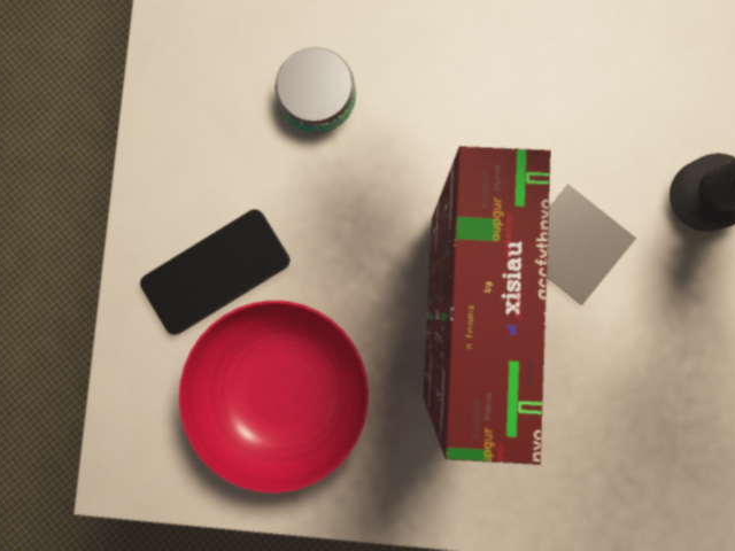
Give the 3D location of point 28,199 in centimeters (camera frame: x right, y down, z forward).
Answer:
(-75.1, -16.9, 139.1)

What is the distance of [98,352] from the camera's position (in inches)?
26.68

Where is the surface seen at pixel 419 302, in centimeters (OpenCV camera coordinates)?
(5.6, 2.9, 66.7)

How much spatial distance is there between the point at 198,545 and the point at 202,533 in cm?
2.8

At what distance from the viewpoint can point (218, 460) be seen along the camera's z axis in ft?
2.049

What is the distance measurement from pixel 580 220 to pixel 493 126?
139mm

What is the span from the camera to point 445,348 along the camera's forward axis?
417mm

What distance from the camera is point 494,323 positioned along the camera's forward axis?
1.247ft

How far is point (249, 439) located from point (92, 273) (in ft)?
2.894

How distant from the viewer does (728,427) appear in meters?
0.644

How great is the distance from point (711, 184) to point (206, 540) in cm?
118.7

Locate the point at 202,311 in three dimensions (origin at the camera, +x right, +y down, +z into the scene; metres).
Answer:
(-0.176, 0.039, 0.667)

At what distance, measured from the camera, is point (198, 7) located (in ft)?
2.293

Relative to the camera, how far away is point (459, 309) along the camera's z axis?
1.252 feet

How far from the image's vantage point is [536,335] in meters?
0.378

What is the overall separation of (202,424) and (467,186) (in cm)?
39.9

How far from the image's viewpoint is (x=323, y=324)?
0.636 meters

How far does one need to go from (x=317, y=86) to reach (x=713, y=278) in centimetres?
46.8
